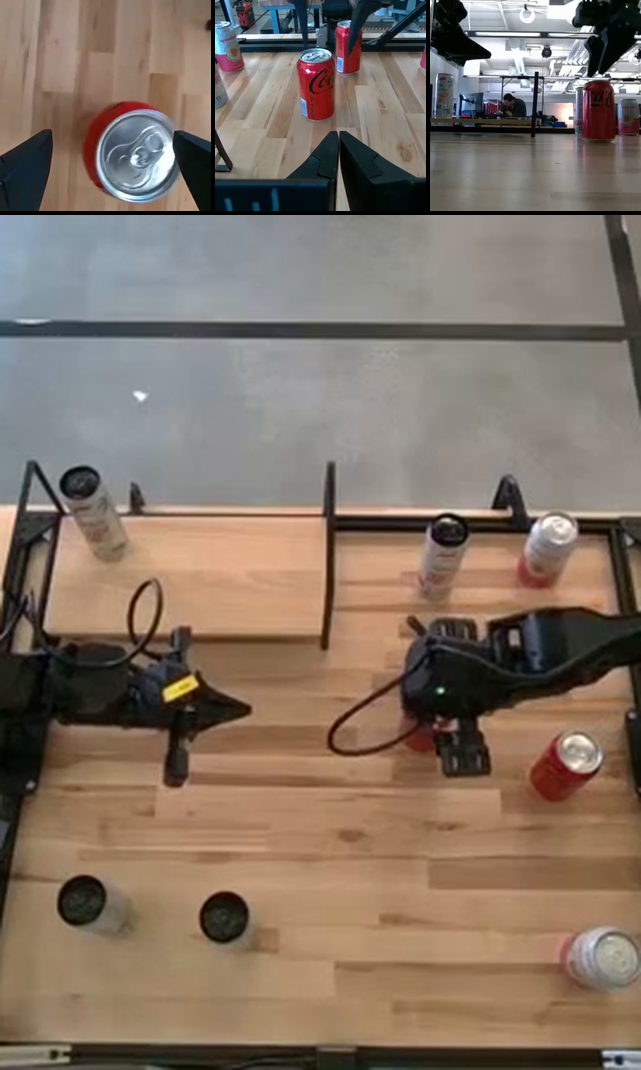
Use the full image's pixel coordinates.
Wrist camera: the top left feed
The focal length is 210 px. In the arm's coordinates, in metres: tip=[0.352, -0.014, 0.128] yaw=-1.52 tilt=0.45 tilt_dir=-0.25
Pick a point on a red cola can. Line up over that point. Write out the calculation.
Red cola can: at (133, 153)
Spot straight below the gripper: (113, 136)
Error right in the picture ≈ 0.012 m
Error up in the picture ≈ -0.010 m
Picture right, in the arm's axes = (cos(yaw), sin(yaw)) = (cos(-1.52), sin(-1.52)) = (0.051, -0.999)
Picture up, in the arm's axes = (-sin(yaw), cos(yaw)) = (0.999, 0.051)
Move = error right * picture right + error up * picture up = 0.012 * (0.051, -0.999) + (-0.010) * (0.999, 0.051) = (-0.009, -0.012) m
New position = tip + move = (0.352, -0.014) + (-0.009, -0.012) = (0.343, -0.026) m
Distance to move = sqrt((-0.009)^2 + (-0.012)^2) = 0.015 m
Lined up to begin with (within 0.02 m)? 0.015 < 0.02, so yes
